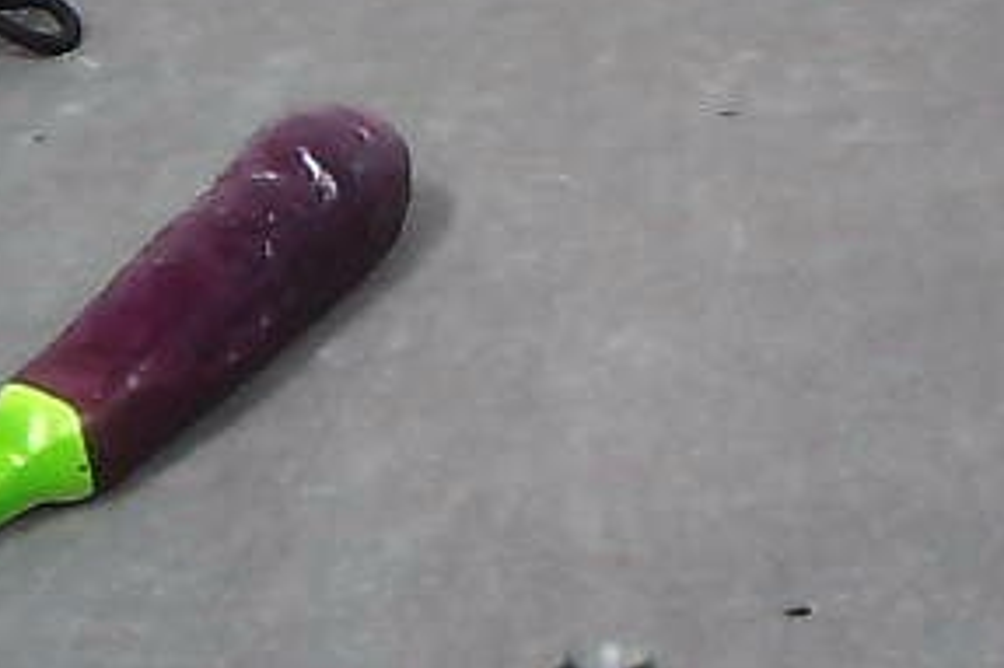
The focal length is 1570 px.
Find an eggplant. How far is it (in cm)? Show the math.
Location: (295, 222)
Edges: (117, 274), (233, 390)
Size in pixels = sqrt((233 - 117)^2 + (390 - 274)^2) = 164 px
Actual size ≈ 3.7 cm
Distance from the camera = focal length * actual size / size in pixels = 1570 * 3.7 / 164 = 35.4 cm
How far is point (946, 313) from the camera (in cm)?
40.3
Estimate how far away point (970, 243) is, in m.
0.433
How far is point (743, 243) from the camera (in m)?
0.438
